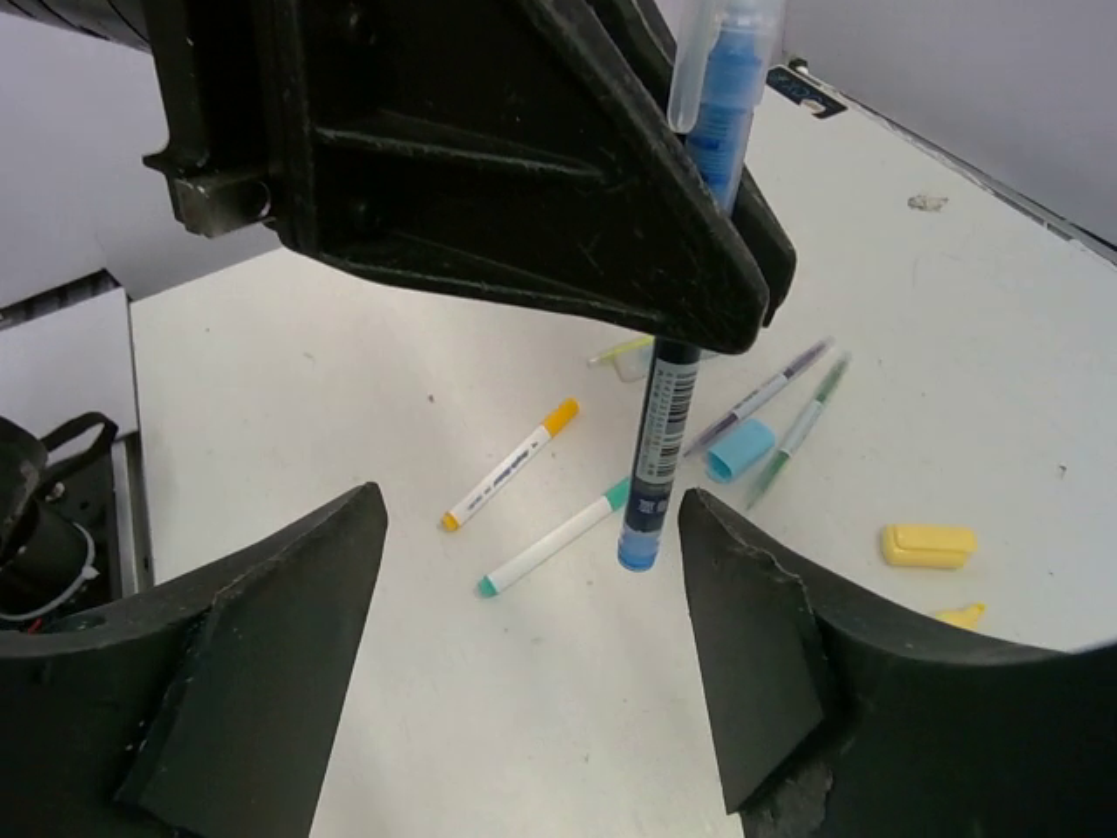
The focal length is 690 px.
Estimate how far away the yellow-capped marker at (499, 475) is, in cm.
46.8
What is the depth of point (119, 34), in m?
0.138
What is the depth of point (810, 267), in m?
0.537
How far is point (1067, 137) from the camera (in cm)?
53.6
